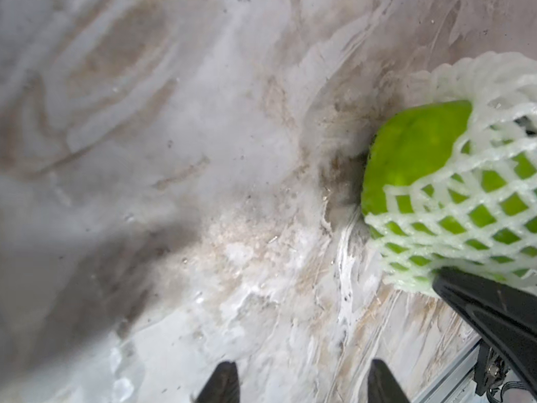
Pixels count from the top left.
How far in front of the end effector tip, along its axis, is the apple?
5.6 cm or so.
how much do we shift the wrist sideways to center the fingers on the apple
For the apple: 3.9 cm to the right.
